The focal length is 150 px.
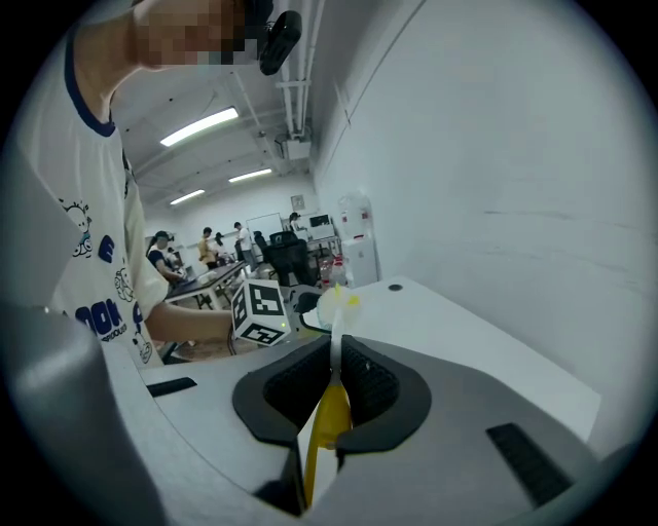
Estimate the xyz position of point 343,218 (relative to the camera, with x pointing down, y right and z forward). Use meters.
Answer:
(-0.422, 0.087, 1.551)

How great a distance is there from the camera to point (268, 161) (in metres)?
3.81

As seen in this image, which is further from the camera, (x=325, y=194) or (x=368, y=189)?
(x=325, y=194)

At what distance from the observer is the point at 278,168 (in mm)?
3909

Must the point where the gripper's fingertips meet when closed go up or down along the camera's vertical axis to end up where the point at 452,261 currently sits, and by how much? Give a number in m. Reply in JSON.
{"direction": "up", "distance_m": 0.044}

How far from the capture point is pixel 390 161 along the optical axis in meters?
0.96

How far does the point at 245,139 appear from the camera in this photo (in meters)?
2.63

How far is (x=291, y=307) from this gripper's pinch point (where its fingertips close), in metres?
0.18

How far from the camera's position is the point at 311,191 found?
192.35 inches

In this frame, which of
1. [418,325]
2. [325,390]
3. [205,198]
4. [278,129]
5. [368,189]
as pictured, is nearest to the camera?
[325,390]

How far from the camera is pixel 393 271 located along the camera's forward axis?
1.31 meters

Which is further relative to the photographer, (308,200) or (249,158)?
(308,200)

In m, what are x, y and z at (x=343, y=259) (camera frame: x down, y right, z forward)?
(-0.004, 0.101, 1.834)

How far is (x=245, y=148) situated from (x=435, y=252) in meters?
4.38

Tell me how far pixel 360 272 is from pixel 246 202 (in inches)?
185.81

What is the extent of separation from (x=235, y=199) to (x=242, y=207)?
0.33 metres

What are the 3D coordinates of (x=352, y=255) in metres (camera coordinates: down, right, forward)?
(-0.044, 0.167, 1.536)

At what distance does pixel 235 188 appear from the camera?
4311 mm

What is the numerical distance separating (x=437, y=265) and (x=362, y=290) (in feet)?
1.52

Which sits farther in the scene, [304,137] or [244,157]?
[244,157]

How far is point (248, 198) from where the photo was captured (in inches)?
176.24

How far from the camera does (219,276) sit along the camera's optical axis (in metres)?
1.59

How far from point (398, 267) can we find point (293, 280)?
1.15 m

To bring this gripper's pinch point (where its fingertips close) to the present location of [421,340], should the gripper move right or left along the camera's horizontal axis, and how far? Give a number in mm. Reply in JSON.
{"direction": "right", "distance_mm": 250}

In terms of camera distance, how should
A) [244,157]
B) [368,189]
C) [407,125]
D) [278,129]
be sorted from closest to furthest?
[407,125]
[368,189]
[278,129]
[244,157]

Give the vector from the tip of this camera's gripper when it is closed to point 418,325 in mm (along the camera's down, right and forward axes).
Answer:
(155, 272, 332)

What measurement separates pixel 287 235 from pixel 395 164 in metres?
1.19
